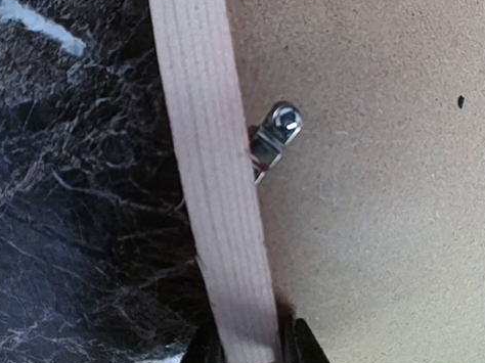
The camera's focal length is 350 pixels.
**The pale rail @ (205,106): left or right of the hand?**
Left

**What's the depth of the pale rail @ (205,106) in this frame? Give it in cm.**
7.4 centimetres

**To have my jaws aim straight at the pale rail @ (205,106), which way in my camera view: up or down?**
Up

